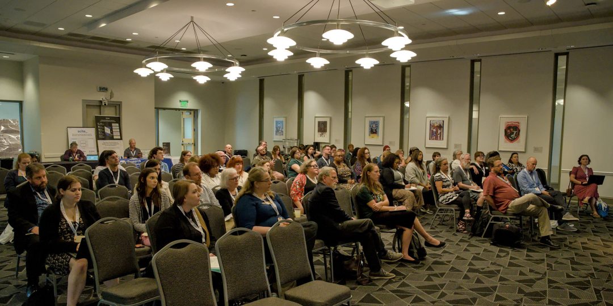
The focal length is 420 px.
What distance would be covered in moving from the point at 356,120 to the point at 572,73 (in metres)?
6.59

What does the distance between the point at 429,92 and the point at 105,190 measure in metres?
10.3

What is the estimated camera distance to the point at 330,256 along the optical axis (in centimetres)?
481

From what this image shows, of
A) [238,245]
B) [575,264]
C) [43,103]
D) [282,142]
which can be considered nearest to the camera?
[238,245]

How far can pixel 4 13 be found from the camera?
957 cm

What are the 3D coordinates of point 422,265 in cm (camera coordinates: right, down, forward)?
(156, 152, 561)

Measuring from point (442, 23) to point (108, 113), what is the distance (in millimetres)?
11420

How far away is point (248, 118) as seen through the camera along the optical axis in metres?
18.6

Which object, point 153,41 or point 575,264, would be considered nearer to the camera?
point 575,264

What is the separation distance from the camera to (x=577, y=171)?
31.6 ft

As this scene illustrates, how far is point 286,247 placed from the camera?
352 cm

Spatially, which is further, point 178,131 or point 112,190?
point 178,131

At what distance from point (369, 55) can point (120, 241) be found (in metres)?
10.5

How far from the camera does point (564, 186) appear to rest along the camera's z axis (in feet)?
36.7

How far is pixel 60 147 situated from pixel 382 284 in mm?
12507

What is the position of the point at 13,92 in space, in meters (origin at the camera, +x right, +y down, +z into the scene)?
(-9.94, -2.07, 14.12)

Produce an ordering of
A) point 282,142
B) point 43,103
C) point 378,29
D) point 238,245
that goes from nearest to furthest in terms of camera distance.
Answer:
point 238,245
point 378,29
point 43,103
point 282,142

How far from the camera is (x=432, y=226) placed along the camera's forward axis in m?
7.86

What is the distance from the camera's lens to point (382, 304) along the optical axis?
14.2 feet

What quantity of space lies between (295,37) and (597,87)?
7.96 meters

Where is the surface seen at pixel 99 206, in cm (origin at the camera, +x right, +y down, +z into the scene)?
(-234, 61, 470)

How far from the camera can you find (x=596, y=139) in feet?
35.1

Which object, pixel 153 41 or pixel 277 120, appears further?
pixel 277 120
